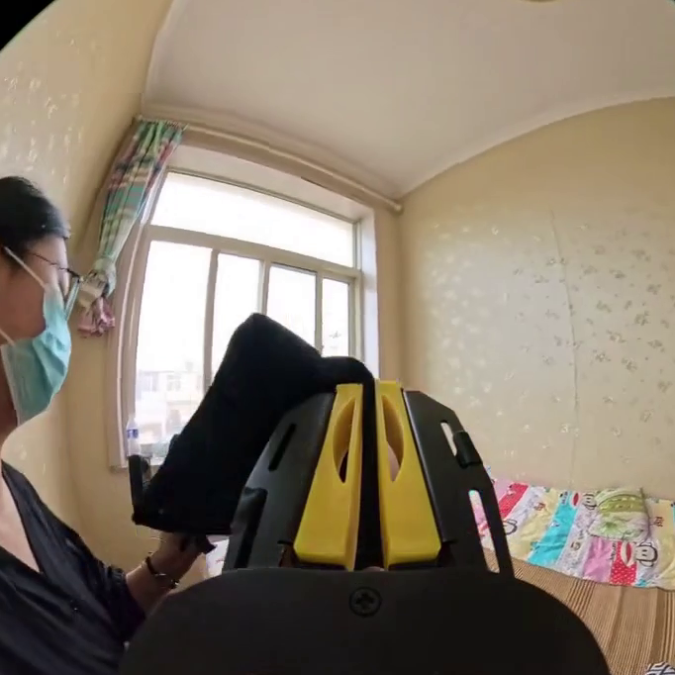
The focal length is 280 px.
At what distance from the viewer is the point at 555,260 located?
133.9 centimetres

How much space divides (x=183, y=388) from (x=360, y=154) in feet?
7.08

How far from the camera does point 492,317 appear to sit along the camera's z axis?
1.68m

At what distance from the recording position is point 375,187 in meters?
2.38

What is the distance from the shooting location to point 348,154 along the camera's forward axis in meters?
2.05

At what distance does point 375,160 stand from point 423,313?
4.441 feet

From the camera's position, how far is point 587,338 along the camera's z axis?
1.15 m

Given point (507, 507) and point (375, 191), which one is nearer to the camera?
point (507, 507)

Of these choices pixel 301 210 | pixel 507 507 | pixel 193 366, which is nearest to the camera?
pixel 507 507

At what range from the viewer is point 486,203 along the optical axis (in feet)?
5.81

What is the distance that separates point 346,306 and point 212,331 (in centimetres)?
110.8

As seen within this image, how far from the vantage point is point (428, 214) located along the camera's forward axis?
87.74 inches

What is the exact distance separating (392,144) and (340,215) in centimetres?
77.6

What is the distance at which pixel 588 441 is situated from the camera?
1.05 m

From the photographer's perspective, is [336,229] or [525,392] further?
[336,229]

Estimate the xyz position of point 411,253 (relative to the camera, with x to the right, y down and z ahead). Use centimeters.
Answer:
(63.0, -74.5, 234.0)

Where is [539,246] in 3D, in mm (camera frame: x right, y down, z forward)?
(1245, -626, 1429)

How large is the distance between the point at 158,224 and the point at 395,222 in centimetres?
197.8

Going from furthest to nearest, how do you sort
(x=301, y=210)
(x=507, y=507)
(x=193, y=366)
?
(x=301, y=210) > (x=193, y=366) > (x=507, y=507)

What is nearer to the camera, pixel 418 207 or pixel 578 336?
pixel 578 336

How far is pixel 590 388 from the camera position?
3.596 ft

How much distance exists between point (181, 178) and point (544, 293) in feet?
8.38

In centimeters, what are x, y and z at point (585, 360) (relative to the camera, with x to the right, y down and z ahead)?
(135.9, 6.7, 114.2)
